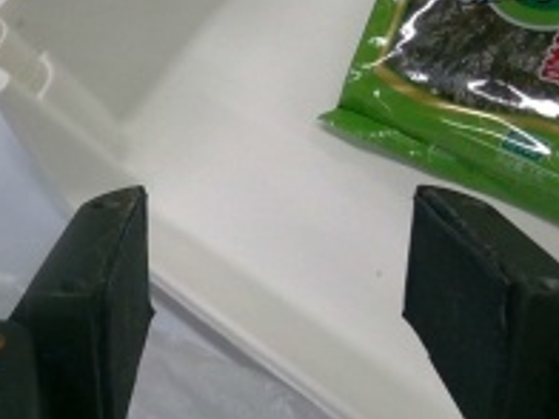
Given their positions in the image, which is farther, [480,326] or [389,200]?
[389,200]

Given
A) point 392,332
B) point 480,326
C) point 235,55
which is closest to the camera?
point 480,326

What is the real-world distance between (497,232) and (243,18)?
21.8cm

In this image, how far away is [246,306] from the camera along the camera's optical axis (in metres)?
0.217

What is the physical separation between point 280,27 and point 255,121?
50 millimetres

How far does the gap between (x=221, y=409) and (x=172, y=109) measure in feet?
0.430

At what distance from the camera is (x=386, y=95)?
223mm

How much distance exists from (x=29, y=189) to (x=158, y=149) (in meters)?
0.065

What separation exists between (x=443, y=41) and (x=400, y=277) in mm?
81

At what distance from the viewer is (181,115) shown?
0.267 m

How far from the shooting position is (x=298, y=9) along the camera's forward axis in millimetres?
277

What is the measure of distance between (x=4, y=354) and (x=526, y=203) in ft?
0.585

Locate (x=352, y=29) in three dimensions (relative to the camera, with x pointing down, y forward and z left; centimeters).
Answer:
(-7.5, 26.3, -3.0)

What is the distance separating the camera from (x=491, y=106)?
0.663 feet

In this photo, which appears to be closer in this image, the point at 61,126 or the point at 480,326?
the point at 480,326

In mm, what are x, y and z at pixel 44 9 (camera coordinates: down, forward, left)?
(-71, 217, 84)

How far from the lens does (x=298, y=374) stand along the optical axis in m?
0.186

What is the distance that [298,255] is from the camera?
224 millimetres

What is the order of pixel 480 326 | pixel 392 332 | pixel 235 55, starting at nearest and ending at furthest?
1. pixel 480 326
2. pixel 392 332
3. pixel 235 55

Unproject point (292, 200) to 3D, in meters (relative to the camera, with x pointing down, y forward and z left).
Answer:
(-0.003, 0.234, -0.005)

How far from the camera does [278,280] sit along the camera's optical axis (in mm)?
222

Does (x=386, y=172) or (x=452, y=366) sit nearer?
(x=452, y=366)

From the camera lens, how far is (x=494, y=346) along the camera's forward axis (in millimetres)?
79
